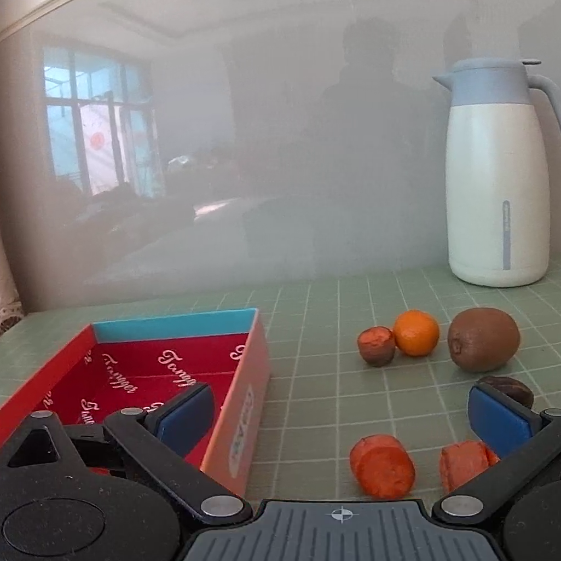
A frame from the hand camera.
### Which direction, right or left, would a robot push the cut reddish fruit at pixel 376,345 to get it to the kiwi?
right

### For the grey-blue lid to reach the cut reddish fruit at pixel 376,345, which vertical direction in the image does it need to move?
down

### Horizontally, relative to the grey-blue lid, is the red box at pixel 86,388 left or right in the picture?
left

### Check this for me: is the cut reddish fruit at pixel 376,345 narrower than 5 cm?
yep

